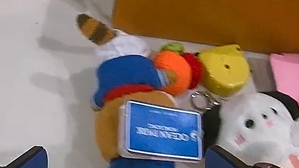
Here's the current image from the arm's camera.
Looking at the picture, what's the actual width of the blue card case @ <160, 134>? 0.035 metres.
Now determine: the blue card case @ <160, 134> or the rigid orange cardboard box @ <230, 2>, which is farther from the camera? The rigid orange cardboard box.
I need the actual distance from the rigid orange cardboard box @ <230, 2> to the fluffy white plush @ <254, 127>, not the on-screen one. 0.107 metres.
